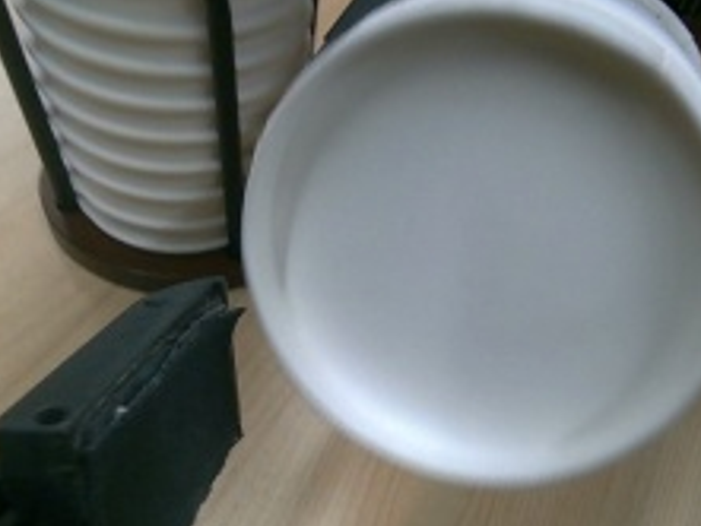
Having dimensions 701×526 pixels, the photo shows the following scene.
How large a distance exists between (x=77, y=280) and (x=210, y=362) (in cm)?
18.6

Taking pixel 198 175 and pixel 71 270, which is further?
pixel 71 270

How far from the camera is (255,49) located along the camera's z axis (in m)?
0.20

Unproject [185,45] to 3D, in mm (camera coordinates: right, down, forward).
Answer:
(-44, -59, 196)

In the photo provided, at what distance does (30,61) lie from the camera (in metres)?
0.22

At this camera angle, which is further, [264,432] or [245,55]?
[264,432]

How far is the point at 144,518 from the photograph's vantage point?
7.6 cm

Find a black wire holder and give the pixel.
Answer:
(220, 83)

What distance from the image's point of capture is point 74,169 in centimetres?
24.4

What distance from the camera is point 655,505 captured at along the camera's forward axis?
0.717 feet

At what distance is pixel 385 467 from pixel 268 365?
55 millimetres

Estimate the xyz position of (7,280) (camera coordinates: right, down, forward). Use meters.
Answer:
(-0.118, 0.006, 0.258)

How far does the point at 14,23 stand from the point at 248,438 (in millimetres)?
141

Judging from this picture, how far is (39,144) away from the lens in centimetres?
24.3

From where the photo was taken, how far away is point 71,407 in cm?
6.9

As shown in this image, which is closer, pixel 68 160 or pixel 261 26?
pixel 261 26

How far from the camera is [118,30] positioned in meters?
0.19

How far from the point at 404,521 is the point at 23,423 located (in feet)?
0.54
